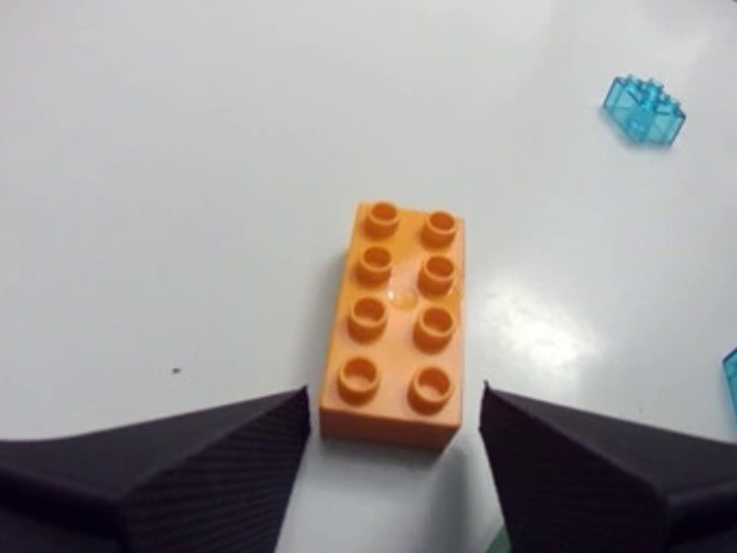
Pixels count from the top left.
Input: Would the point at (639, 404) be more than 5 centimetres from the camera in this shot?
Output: yes
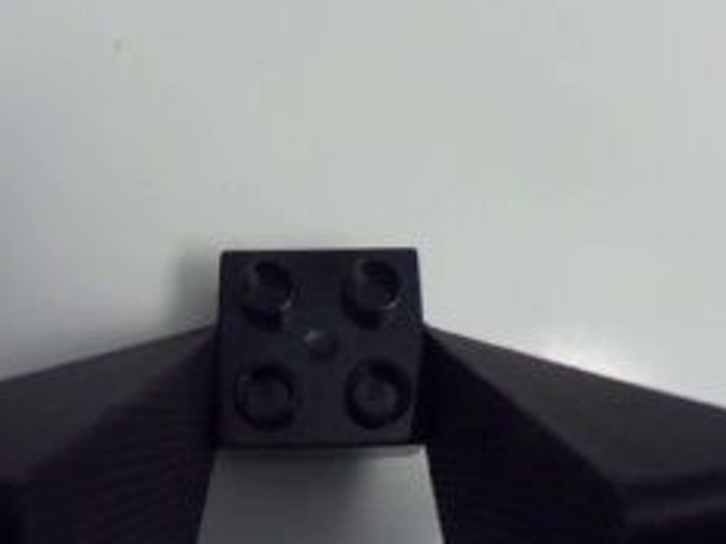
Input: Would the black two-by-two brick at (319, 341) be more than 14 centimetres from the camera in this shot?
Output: no
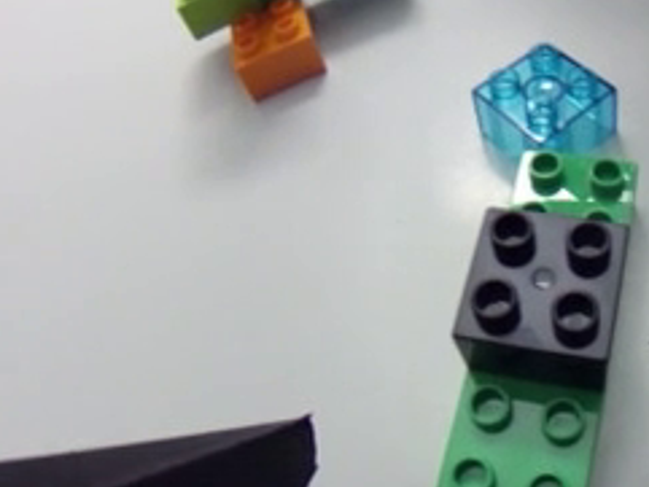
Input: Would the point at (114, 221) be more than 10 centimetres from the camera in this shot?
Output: yes
